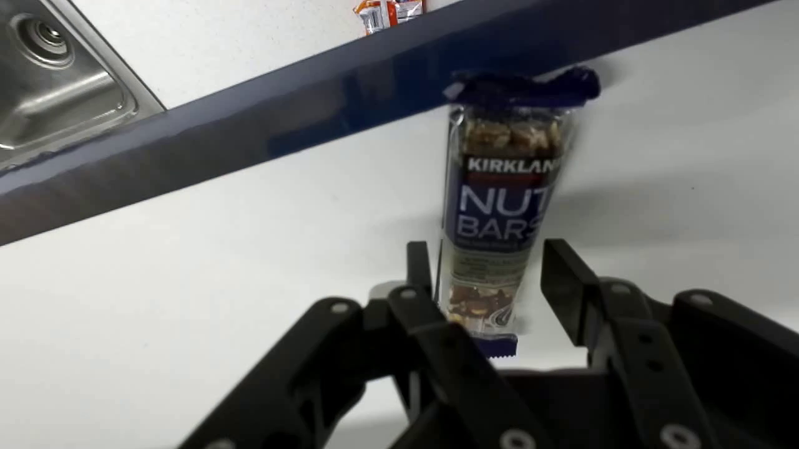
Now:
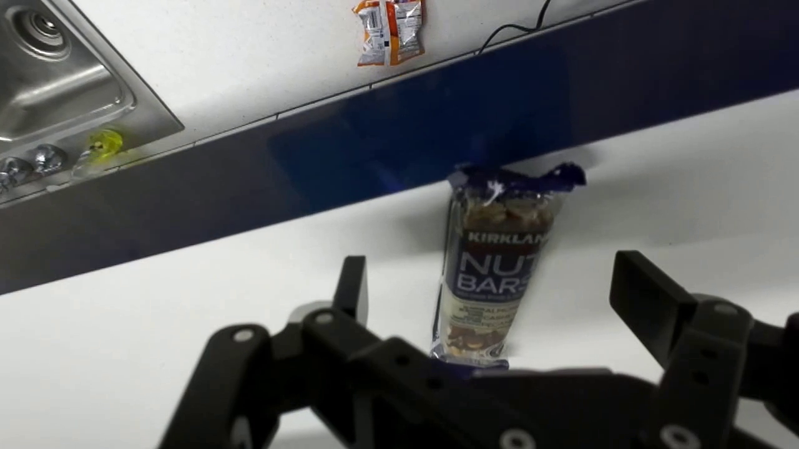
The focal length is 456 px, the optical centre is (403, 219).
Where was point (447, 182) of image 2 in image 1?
[445, 107]
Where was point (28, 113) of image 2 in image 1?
[31, 121]
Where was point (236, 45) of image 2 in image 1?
[237, 48]
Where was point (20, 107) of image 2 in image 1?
[23, 115]
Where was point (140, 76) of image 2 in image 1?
[141, 80]
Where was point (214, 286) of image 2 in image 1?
[196, 243]
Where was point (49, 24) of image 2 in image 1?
[53, 32]
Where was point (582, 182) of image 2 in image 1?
[595, 95]
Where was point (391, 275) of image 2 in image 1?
[386, 228]
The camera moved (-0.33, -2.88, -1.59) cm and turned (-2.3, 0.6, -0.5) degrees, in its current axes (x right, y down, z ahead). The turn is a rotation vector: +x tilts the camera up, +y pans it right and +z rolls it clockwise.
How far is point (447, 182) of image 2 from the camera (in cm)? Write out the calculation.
Match in image 1: (445, 107)
Lens distortion: small
With the camera's turn undone = (445, 107) rotated by (2.3, -0.6, 0.5) degrees = (442, 88)
Disparity in y = 88 − 182 = -94 px
Pixels from centre = 88 − 219 = -131 px
Depth = (focal length × move down − pixels from centre × move ahead) / disparity = (456 × (-2.88) − (-131) × (-1.59)) / (-94) = (-1313.28 − 208.29) / (-94) = -1521.57 / (-94) = 16.2 cm
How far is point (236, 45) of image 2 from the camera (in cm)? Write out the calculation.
Match in image 1: (237, 48)
Lens distortion: small
With the camera's turn undone = (237, 48) rotated by (2.3, -0.6, 0.5) degrees = (230, 25)
Disparity in y = 25 − 45 = -20 px
Pixels from centre = 25 − 219 = -194 px
Depth = (focal length × move down − pixels from centre × move ahead) / disparity = (456 × (-2.88) − (-194) × (-1.59)) / (-20) = (-1313.28 − 308.46) / (-20) = -1621.74 / (-20) = 81.1 cm
